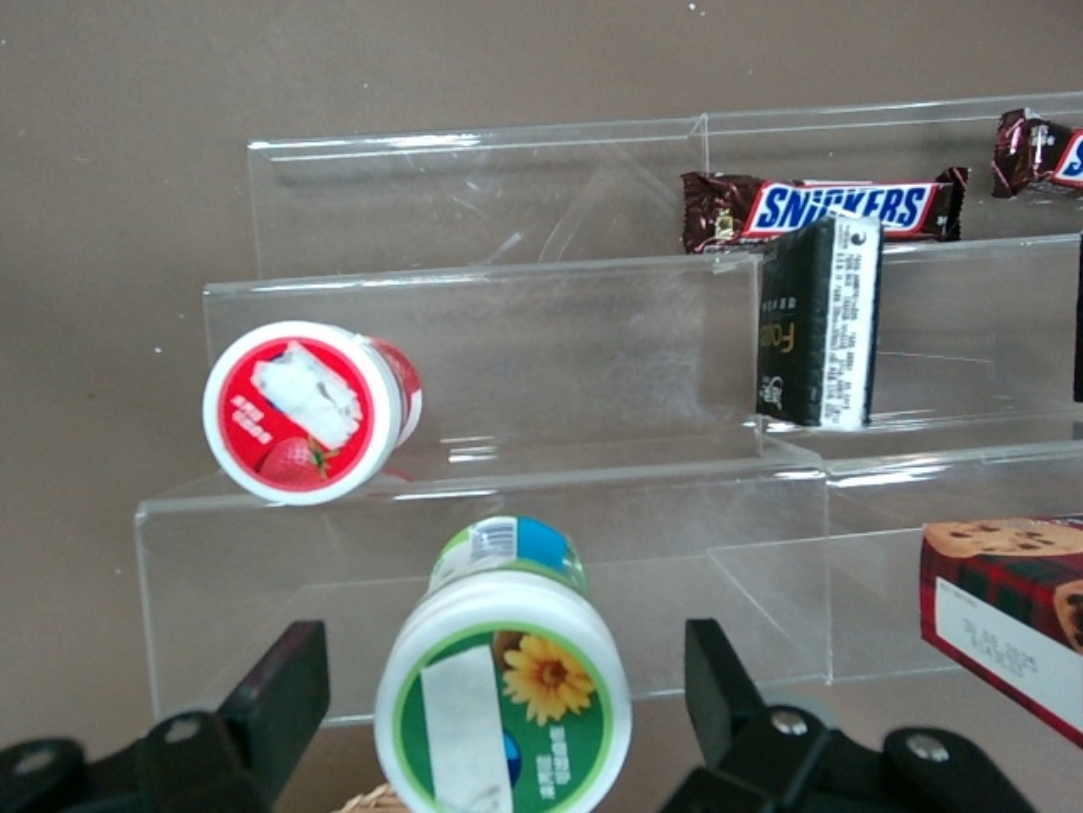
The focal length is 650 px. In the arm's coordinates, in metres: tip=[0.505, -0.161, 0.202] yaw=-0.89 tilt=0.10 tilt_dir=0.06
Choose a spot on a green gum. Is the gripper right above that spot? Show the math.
Green gum: pixel (506, 686)
Where the gripper would land: (508, 631)
Error right in the image ~ 0.000 m
Error up in the image ~ -0.004 m
Image right, in the arm's axes = (cos(yaw), sin(yaw)) = (cos(-0.89), sin(-0.89)) = (0.629, -0.777)
Image up, in the arm's axes = (-sin(yaw), cos(yaw)) = (0.777, 0.629)
Move = error right * image right + error up * image up = 0.000 * (0.629, -0.777) + (-0.004) * (0.777, 0.629) = (-0.003, -0.003) m
New position = tip + move = (0.505, -0.161) + (-0.003, -0.003) = (0.502, -0.164) m
Length of the move = sqrt((-0.003)**2 + (-0.003)**2) = 0.004 m
Lined up (within 0.02 m)? 0.004 < 0.02, so yes
